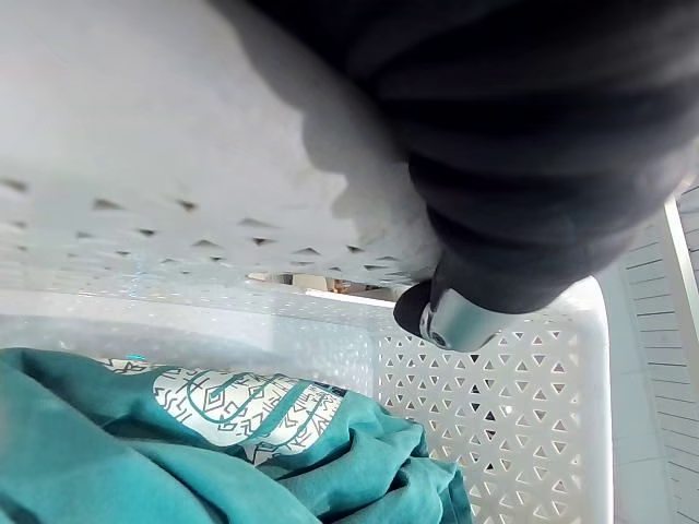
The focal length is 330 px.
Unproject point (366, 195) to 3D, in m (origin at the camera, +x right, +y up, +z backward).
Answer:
(0.002, 0.015, -0.063)

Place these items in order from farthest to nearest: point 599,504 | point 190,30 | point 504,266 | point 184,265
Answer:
1. point 599,504
2. point 184,265
3. point 504,266
4. point 190,30

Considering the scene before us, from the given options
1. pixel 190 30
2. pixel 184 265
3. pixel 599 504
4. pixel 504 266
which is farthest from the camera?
pixel 599 504

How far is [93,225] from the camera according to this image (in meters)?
0.06

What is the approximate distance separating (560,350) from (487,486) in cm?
8.6

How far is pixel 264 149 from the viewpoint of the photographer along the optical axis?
5.1 centimetres

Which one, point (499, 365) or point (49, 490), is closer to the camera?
point (49, 490)

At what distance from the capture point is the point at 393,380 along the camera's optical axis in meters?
0.24

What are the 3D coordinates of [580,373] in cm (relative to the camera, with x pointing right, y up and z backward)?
(11.5, -5.2, -17.1)

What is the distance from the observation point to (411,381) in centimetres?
23.3

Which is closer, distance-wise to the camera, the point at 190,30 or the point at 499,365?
the point at 190,30

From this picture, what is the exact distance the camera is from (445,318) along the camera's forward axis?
88mm

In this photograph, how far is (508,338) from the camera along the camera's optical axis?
0.634ft

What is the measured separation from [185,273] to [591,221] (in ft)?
0.32

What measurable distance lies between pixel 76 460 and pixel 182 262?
0.186 ft

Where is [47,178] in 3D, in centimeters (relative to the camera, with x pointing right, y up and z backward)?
(-4.7, 1.4, -5.0)

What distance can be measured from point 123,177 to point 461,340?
8.3cm

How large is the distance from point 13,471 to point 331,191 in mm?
100

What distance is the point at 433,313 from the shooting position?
9.3 cm

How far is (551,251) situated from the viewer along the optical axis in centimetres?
5.8

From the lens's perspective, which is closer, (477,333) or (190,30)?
(190,30)

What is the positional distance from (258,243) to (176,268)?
31mm

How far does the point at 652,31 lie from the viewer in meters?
0.04
